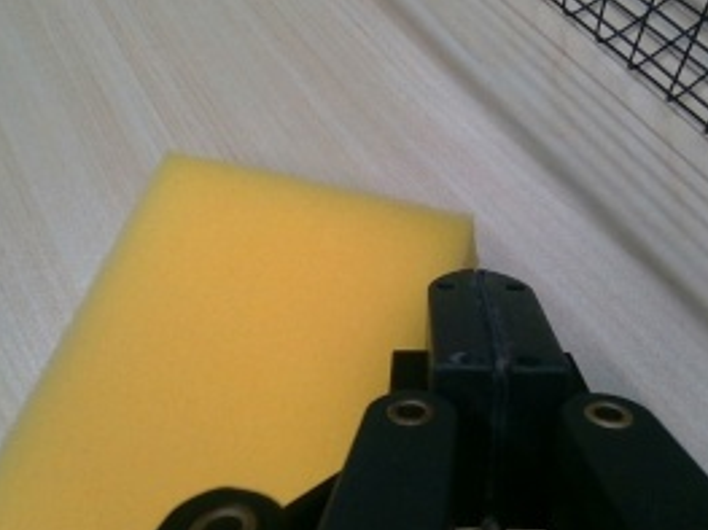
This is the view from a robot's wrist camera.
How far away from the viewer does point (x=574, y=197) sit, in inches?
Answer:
5.5
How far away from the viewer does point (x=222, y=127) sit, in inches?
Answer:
6.6
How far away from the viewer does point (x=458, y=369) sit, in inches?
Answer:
2.9
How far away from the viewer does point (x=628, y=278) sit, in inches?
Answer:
5.0
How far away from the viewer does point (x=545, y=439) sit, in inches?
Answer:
2.9
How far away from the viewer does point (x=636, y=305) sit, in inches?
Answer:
4.9
